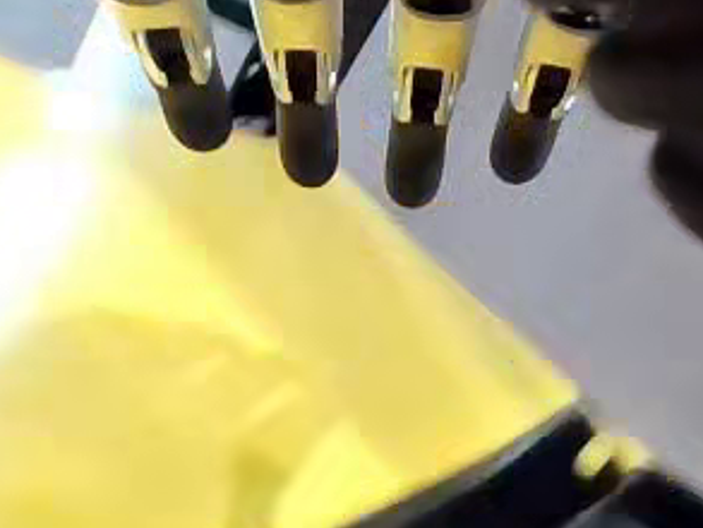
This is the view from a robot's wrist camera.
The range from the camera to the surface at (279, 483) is 164 mm.
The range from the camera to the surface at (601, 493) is 194 mm.
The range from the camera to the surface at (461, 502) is 158 mm.
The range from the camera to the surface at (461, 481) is 165 mm.
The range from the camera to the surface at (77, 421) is 156 mm.
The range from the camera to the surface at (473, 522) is 156 mm.
